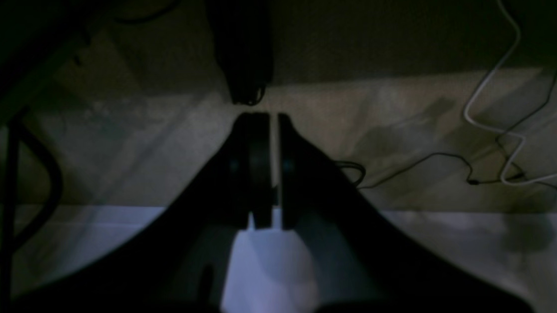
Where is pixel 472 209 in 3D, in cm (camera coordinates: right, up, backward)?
(73.3, -20.2, -105.0)

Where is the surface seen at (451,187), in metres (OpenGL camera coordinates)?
(0.595, -0.106, -0.952)

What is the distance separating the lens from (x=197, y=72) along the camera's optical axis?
26.67 inches

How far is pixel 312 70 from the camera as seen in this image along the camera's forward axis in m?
0.646

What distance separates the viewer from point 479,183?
930 mm

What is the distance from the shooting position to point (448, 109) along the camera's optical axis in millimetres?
710

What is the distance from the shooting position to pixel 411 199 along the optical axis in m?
1.024

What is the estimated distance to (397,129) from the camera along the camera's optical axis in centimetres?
76.9

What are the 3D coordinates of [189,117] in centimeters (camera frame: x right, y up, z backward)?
(-26.0, 11.5, -79.3)

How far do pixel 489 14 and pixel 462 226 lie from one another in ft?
2.626

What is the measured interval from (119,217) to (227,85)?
0.918 metres

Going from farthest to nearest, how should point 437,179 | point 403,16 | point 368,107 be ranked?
1. point 437,179
2. point 368,107
3. point 403,16

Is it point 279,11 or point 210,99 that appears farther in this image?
point 210,99

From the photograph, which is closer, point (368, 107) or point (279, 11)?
point (279, 11)

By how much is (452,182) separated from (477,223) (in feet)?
0.865

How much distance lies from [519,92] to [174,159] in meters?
0.994

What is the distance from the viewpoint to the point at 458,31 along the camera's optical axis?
564mm

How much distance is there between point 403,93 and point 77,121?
0.940 metres

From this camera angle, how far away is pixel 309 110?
737mm

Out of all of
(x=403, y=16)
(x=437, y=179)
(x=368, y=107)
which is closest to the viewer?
(x=403, y=16)

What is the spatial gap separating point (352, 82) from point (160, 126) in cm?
56.8

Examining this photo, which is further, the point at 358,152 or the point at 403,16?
the point at 358,152

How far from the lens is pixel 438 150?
821 mm
